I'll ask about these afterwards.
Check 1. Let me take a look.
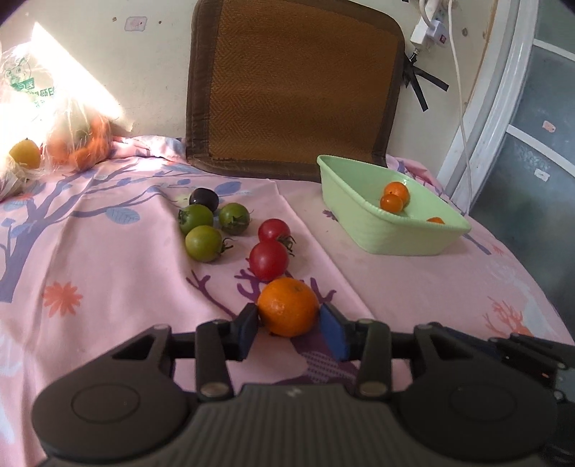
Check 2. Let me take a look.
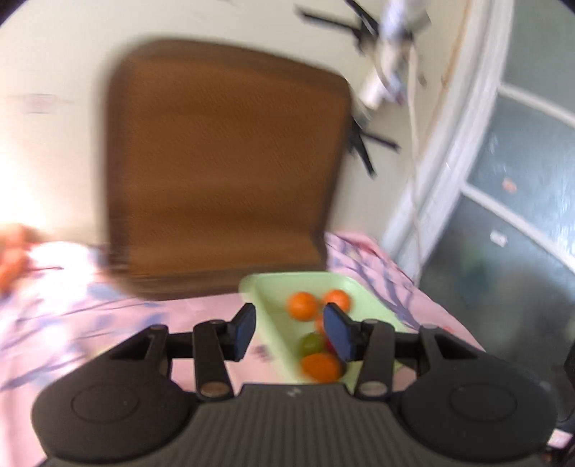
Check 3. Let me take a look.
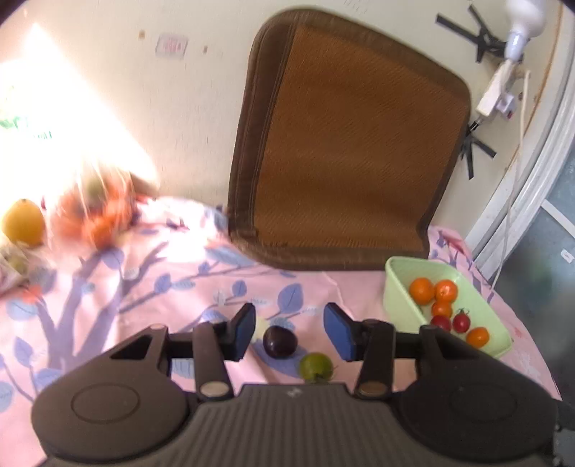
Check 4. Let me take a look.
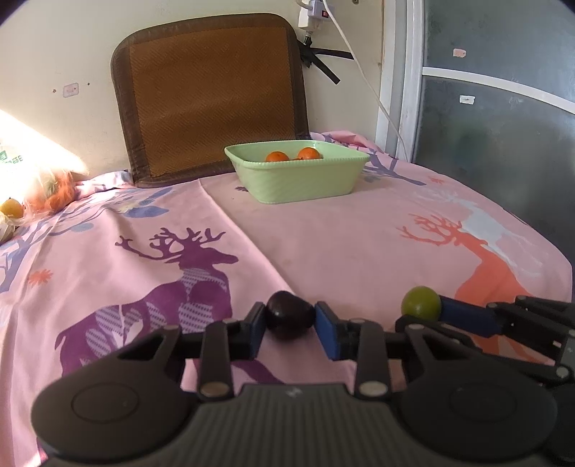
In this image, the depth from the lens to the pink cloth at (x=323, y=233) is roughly 26 centimeters.
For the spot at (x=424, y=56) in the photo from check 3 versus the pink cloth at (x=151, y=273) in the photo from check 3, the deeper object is the spot at (x=424, y=56) in the photo from check 3.
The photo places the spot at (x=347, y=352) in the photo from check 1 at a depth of 10 centimeters.
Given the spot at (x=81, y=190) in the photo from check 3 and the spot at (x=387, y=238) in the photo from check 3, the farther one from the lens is the spot at (x=387, y=238) in the photo from check 3.
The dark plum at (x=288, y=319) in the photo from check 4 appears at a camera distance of 14 centimeters.
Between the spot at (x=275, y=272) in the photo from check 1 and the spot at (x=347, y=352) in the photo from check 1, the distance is 10 centimeters.
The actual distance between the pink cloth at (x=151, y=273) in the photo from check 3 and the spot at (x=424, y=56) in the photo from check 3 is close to 45 centimeters.
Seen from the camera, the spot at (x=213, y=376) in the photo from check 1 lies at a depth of 7 centimeters.
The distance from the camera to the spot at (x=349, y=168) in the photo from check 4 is 32 centimeters.
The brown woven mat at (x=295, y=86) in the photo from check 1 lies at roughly 38 centimeters from the camera.
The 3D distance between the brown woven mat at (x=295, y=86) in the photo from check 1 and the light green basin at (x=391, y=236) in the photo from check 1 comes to 30 centimeters.
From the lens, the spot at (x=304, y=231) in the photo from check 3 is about 39 centimeters away.
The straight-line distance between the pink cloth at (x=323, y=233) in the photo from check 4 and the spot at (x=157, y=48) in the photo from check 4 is 46 centimeters.
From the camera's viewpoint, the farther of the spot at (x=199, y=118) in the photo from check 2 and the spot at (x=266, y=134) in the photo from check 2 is the spot at (x=266, y=134) in the photo from check 2.
